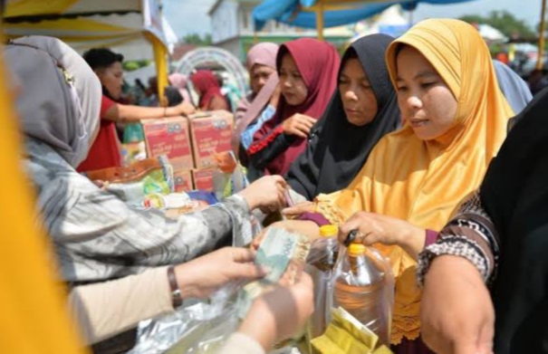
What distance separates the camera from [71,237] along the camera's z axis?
3.45 ft

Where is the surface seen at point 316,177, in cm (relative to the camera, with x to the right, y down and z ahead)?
(22, 0, 210)

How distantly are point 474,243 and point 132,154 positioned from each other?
404 centimetres

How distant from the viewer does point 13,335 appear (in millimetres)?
375

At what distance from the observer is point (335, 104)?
2141mm

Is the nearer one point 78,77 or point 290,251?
point 290,251

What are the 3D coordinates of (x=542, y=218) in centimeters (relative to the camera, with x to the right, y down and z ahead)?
(62, 10, 94)

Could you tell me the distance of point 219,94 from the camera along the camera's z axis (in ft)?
22.6

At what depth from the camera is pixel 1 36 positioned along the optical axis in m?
0.39

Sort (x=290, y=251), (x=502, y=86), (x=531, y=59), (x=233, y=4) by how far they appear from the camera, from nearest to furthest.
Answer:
(x=290, y=251) → (x=502, y=86) → (x=531, y=59) → (x=233, y=4)

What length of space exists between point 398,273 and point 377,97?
872 millimetres

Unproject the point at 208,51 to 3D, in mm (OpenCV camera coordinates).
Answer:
(-2098, -4050, 13195)

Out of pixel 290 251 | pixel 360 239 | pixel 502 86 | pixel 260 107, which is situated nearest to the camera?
pixel 290 251

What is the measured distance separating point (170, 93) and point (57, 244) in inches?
241

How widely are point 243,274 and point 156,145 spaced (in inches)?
83.6

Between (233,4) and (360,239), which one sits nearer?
(360,239)

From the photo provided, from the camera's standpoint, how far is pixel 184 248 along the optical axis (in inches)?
48.9

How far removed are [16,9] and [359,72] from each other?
9.72 ft

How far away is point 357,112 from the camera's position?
196cm

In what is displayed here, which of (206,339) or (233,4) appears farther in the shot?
(233,4)

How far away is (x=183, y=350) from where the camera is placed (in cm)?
118

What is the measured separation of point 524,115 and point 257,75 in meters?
3.13

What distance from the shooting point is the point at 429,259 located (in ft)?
3.40
